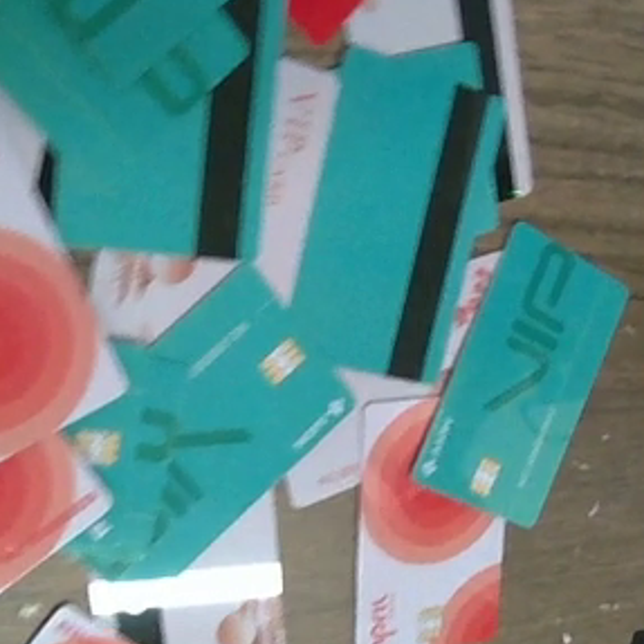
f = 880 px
If every pixel's y is replaced by the image height minus y, which side of the teal card near column 539, row 339 does the white-and-red card near column 429, row 553 land on, right or left?
=> left
If a tool must reach the teal card near column 539, row 339 from the side facing the white-and-red card near column 429, row 553, is that right or left, from the camera's view?
=> left
